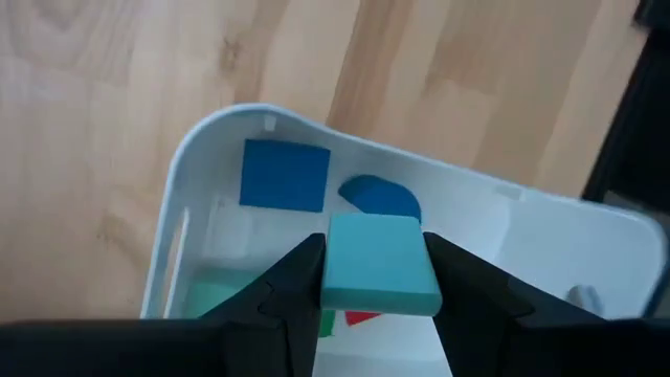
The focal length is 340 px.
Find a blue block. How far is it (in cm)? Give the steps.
Pixel: (285, 167)
Endpoints: (242, 171), (326, 179)
Span in the image = sqrt((326 - 242)**2 + (179 - 171)**2) = 84 px
True span ~ 3.9 cm
Depth = focal length * true span / span in the image = 340 * 3.9 / 84 = 15.8 cm
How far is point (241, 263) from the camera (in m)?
0.184
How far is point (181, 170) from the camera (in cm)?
9.5
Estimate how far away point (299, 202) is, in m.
0.162
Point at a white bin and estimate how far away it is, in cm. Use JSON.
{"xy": [568, 242], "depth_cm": 17.3}
